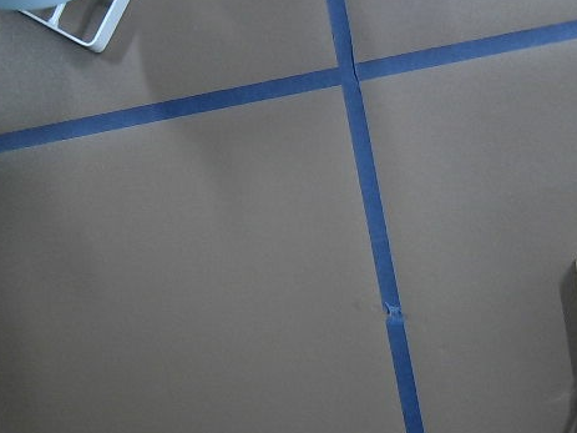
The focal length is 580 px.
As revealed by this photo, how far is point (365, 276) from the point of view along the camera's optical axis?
0.316 metres

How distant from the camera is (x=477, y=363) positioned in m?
0.314

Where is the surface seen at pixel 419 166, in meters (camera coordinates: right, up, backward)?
(0.071, 0.027, -0.315)

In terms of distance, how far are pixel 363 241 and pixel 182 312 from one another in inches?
4.22

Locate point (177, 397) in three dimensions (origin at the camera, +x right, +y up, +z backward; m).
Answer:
(-0.062, -0.101, -0.321)

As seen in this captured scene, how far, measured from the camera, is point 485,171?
313 millimetres

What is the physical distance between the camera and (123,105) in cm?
32.1

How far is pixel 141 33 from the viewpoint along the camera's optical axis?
0.320 m

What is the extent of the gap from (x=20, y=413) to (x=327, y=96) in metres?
0.245

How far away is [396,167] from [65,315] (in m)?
0.200

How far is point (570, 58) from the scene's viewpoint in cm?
31.1

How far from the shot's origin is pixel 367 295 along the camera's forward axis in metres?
0.317

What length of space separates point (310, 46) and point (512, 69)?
4.30 inches

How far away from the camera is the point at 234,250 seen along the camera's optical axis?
0.319m

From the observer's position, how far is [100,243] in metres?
0.322

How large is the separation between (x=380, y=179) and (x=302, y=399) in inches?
5.09

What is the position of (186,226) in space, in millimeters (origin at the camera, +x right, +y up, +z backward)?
(-56, -6, -320)

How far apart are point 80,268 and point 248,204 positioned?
100 millimetres
